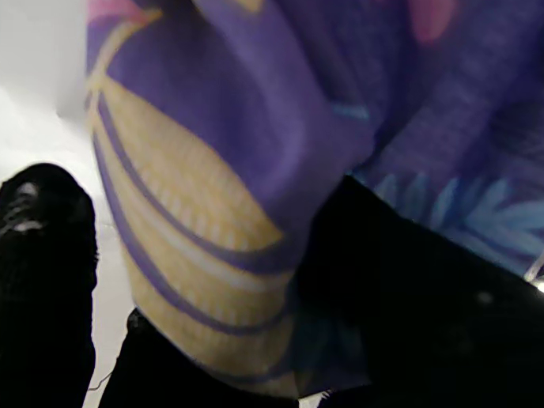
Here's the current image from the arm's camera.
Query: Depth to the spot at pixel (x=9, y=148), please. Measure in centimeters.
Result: 53.9 cm
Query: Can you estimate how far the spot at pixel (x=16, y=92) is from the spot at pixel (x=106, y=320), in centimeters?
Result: 39.3 cm
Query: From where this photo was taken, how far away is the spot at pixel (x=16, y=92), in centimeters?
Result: 51.5 cm
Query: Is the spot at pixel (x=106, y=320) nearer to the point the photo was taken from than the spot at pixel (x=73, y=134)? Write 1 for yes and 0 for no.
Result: 0
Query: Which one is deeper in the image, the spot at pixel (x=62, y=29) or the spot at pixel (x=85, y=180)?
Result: the spot at pixel (x=85, y=180)
